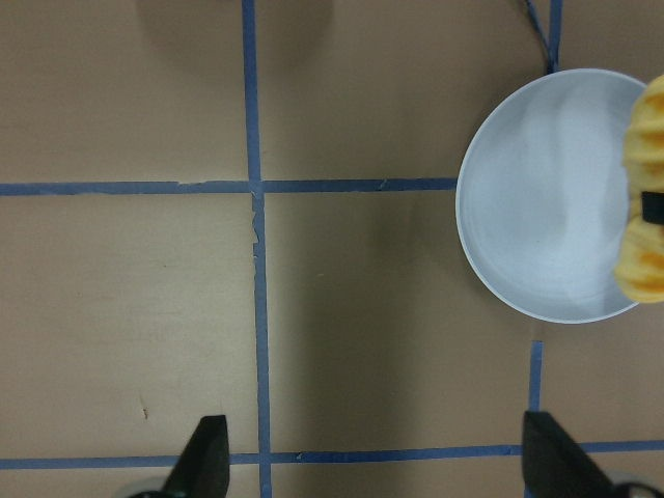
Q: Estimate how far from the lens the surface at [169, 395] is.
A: Roughly 42.0 cm.
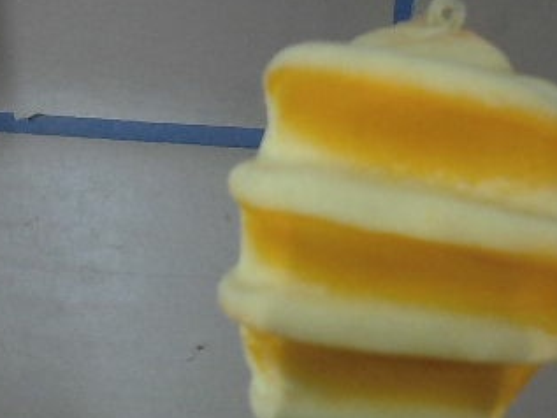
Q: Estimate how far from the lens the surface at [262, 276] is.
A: Roughly 12.5 cm.
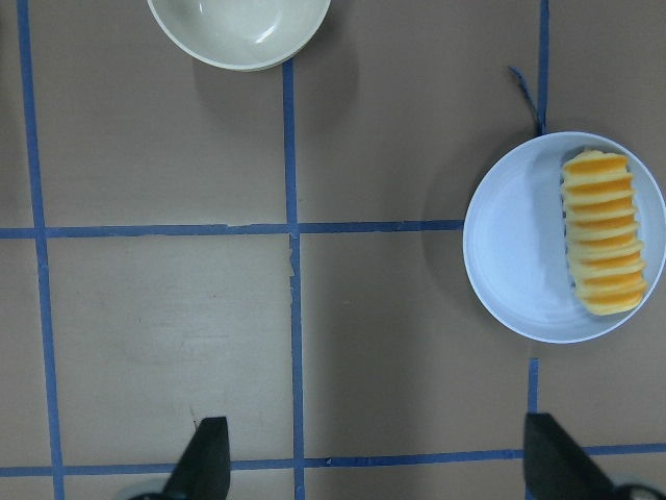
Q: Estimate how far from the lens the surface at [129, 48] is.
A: Roughly 44.4 cm.
